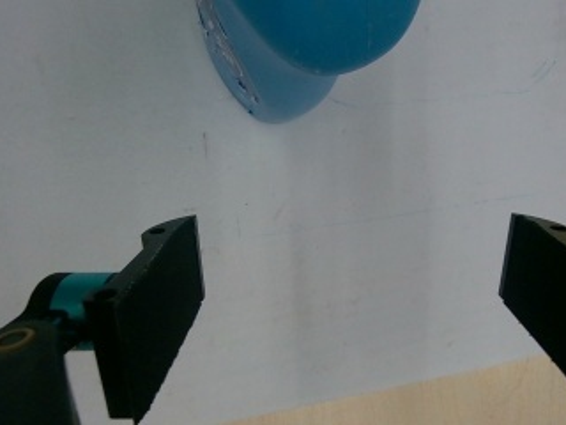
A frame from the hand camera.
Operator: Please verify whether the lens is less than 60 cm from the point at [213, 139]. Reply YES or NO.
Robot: YES
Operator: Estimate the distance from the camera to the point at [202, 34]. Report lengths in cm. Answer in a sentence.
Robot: Seen from the camera, the point at [202, 34] lies at a depth of 22.0 cm.
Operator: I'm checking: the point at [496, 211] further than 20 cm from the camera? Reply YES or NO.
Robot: YES
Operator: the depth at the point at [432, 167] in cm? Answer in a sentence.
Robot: Looking through the camera, the point at [432, 167] is about 24.6 cm away.
